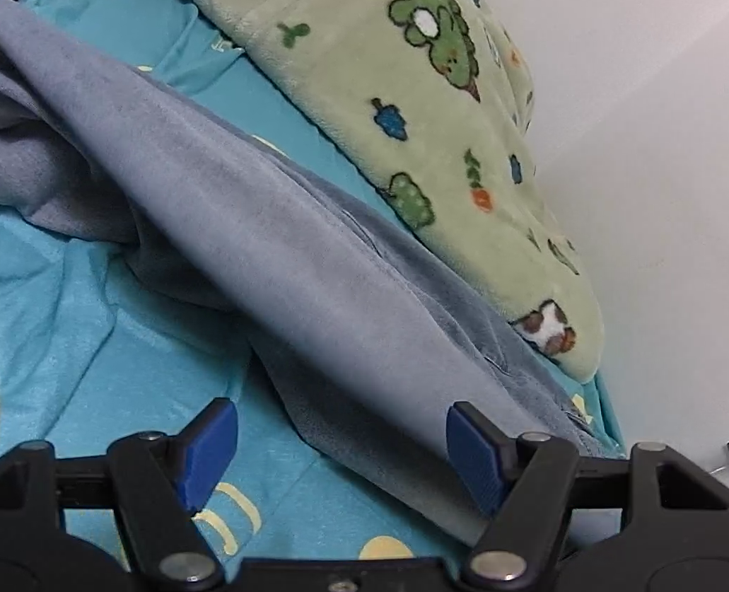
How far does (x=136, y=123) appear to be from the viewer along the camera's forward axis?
8.70 inches

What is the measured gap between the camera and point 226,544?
22.7 cm

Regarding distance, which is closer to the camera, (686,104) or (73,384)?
(73,384)

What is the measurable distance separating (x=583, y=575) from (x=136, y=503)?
66 mm

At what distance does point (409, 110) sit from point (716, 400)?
678 millimetres

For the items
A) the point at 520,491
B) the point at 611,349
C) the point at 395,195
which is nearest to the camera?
the point at 520,491

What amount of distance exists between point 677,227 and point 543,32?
577 mm

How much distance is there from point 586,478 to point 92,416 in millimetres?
217

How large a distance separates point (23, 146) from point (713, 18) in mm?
1560

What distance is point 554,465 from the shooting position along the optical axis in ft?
0.294

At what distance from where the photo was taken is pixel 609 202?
114.5cm

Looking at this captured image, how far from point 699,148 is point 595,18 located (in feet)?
1.375

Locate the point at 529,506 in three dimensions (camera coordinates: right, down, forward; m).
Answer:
(0.026, 0.033, 0.075)

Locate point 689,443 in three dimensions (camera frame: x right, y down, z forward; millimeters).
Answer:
(541, 246, 729)

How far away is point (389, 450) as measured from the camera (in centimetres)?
31.1

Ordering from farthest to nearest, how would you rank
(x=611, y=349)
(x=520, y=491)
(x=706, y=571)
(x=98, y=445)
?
(x=611, y=349)
(x=98, y=445)
(x=520, y=491)
(x=706, y=571)

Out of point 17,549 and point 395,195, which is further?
point 395,195

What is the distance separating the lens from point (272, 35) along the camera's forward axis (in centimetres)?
55.1

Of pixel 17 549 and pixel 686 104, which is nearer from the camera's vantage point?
pixel 17 549

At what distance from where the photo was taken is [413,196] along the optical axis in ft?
2.027

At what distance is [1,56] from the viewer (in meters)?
0.219

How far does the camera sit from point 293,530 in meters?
0.264

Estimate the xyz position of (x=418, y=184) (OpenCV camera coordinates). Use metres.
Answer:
(0.066, -0.134, 0.624)
